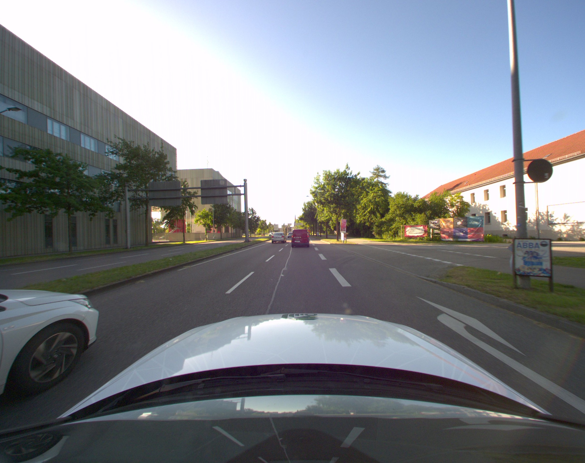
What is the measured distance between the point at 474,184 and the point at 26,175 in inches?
2157

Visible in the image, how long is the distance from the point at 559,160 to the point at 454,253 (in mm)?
21975

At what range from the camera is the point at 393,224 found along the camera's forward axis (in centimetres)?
3121

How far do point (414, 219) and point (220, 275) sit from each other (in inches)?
1137

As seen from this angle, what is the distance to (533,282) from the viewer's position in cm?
583

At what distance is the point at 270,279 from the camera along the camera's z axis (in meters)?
7.12

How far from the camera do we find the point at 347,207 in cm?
2806

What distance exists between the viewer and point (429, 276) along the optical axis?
7.06 meters

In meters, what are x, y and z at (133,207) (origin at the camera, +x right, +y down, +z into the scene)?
(-22.96, -3.13, 30.86)

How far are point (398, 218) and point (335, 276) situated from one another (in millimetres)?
29360

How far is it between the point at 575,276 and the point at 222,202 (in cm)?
2739

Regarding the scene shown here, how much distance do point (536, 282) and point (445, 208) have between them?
94.2ft

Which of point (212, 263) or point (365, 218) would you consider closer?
point (212, 263)

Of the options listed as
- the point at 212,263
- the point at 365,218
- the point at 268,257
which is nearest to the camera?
the point at 212,263

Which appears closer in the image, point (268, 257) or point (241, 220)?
point (268, 257)

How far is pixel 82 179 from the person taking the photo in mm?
19115

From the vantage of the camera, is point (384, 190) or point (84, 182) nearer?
point (84, 182)

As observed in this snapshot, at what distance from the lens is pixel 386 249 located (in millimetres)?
16624

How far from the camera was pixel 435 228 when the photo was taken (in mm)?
27720

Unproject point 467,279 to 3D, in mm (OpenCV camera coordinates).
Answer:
(4790, 1378, 6146)

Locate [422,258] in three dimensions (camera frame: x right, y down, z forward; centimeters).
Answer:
(647, 144, 1124)

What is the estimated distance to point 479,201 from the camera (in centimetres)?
3524

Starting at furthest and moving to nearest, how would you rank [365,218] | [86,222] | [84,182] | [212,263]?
[365,218] → [86,222] → [84,182] → [212,263]
